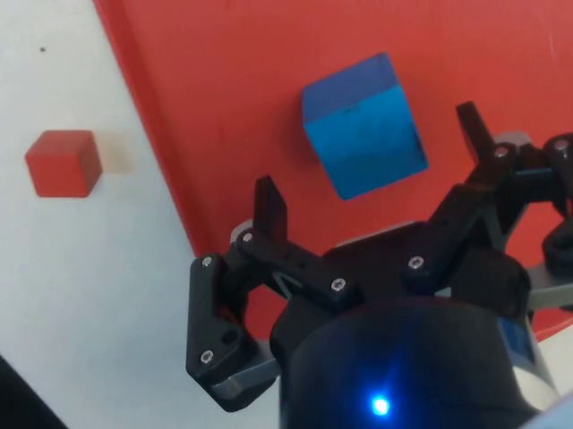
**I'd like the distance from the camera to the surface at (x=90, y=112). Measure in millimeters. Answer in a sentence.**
Along the camera's viewing axis, the surface at (x=90, y=112) is 317 mm out.

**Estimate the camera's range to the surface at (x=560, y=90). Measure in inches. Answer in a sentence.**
The z-distance from the camera to the surface at (x=560, y=90) is 12.0 in.

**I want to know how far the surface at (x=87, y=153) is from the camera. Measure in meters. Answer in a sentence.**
The range from the camera to the surface at (x=87, y=153) is 0.314 m.

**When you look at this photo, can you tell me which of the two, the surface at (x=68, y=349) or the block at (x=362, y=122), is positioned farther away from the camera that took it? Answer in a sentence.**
Measured from the camera, the farther of the surface at (x=68, y=349) and the block at (x=362, y=122) is the surface at (x=68, y=349).

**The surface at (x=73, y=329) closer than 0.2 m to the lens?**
no

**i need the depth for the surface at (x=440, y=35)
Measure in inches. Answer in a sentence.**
Looking through the camera, the surface at (x=440, y=35) is about 11.4 in away.

